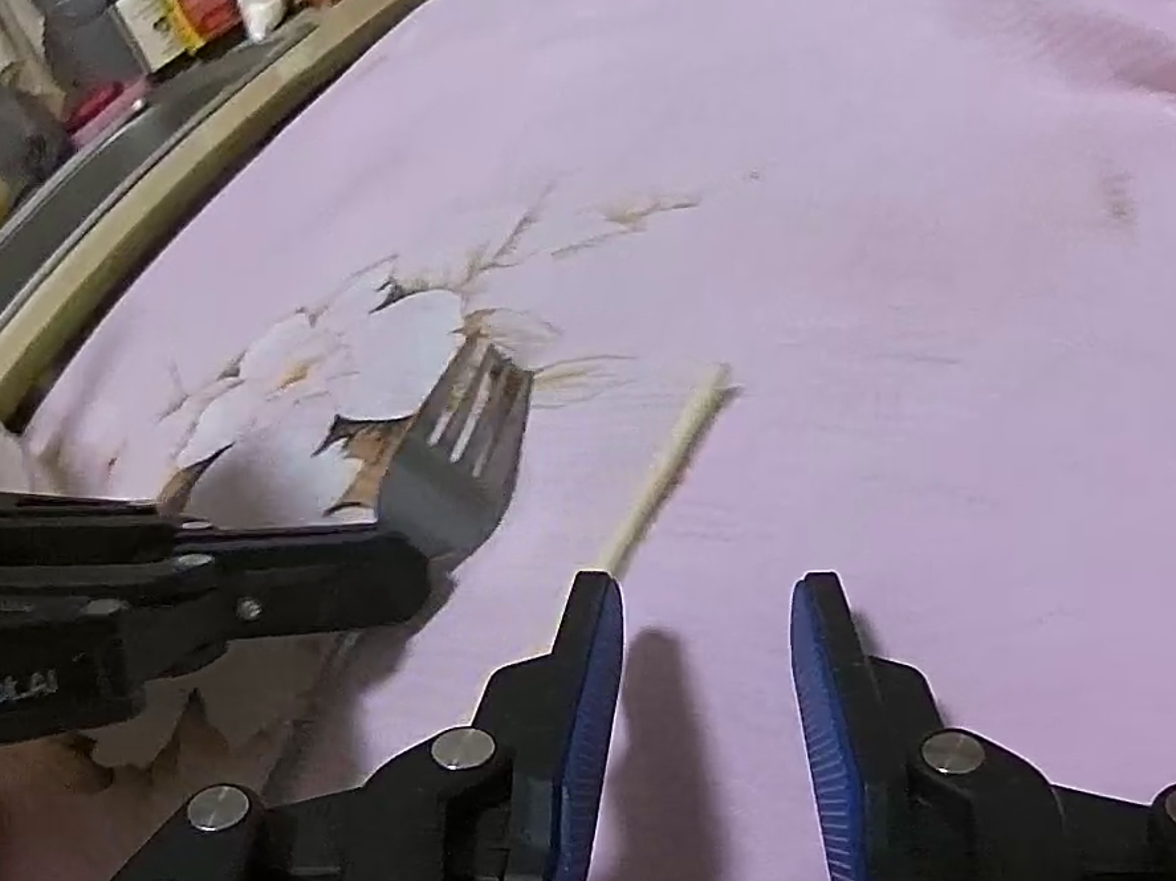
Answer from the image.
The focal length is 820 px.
Prompt: Gust hitting the pink cloth near 1016,203 on its outward-facing side: would it move right or left in the photo?
Response: left

Prompt: The pink cloth near 1016,203 would fall on which page of a book spread, right or left, if the image is printed mirrored?
Response: left

